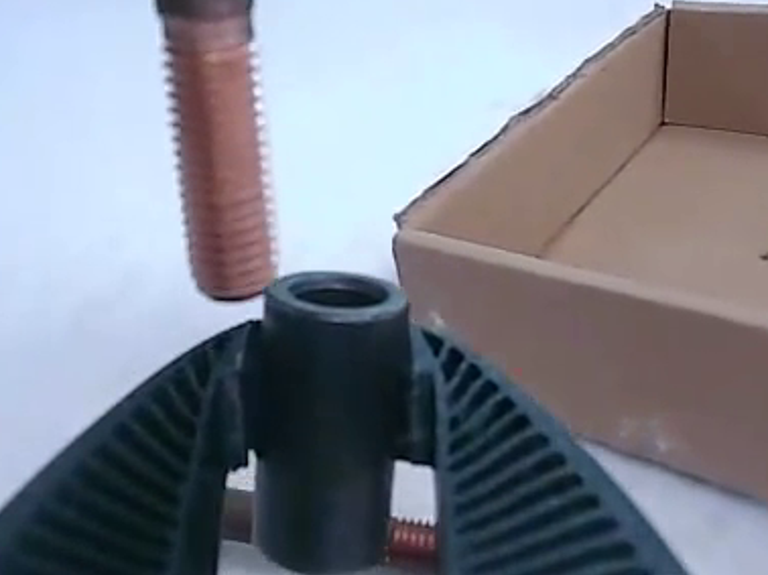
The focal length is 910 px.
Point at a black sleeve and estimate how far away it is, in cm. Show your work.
Location: (330, 423)
Opposite edges: (334, 273), (334, 573)
Size in the image = 573 - 273 = 300 px
Physical size ≈ 4.0 cm
Depth = focal length * physical size / size in the image = 910 * 4.0 / 300 = 12.1 cm
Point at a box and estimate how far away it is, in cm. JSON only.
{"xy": [669, 324], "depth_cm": 16.9}
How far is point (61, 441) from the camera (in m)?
0.230
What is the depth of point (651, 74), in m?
0.298
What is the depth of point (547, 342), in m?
0.192
